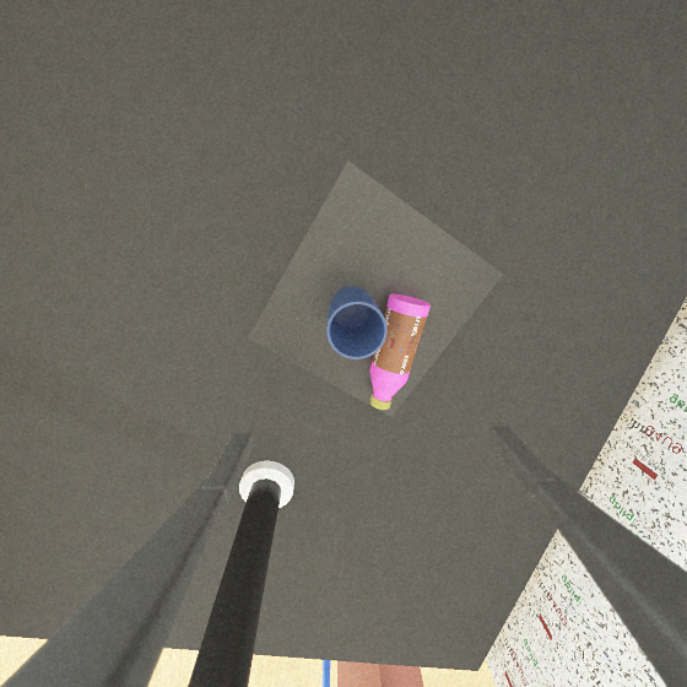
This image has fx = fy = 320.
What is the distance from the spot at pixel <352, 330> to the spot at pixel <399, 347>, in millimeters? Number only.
72

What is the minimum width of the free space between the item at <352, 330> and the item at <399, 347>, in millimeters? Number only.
10

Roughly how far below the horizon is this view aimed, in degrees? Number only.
70

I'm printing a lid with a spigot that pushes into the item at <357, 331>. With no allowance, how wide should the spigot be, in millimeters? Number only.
60

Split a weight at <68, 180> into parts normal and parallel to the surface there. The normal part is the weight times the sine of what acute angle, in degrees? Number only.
90

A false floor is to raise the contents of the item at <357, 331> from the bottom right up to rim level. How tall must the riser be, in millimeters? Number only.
105

